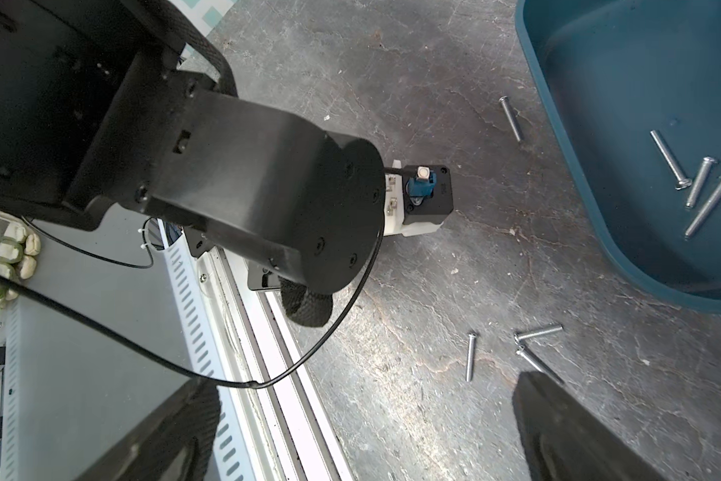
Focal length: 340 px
- end effector lateral offset to the screw at (684, 180): right: 21.4 cm
- forward reach from the gripper tips to the screw at (684, 180): 15.1 cm
